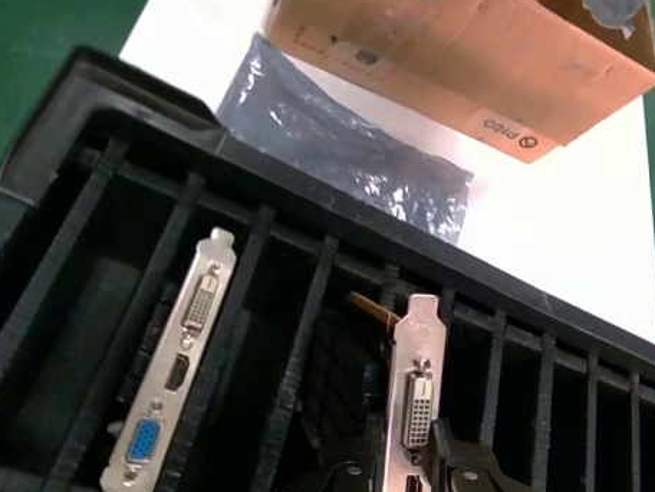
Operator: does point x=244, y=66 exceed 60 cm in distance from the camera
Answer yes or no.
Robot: No.
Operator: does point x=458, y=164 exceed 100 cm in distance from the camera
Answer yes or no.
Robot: No.
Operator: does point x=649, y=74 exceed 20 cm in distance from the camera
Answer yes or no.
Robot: Yes.
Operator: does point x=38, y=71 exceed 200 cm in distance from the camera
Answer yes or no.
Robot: No.
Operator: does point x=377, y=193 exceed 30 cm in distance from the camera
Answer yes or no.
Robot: Yes.
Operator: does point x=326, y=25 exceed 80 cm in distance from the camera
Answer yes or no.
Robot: No.
